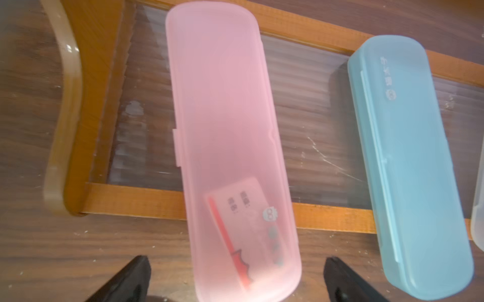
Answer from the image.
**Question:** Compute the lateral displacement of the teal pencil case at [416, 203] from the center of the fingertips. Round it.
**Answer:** Best guess: 15 centimeters to the right.

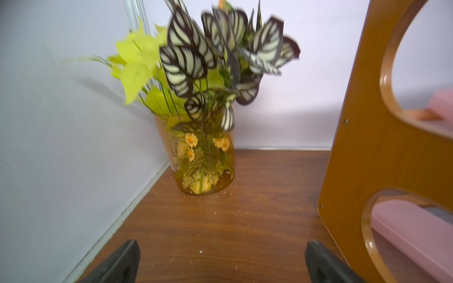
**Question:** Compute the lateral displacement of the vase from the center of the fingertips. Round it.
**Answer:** Best guess: 5 centimeters to the left.

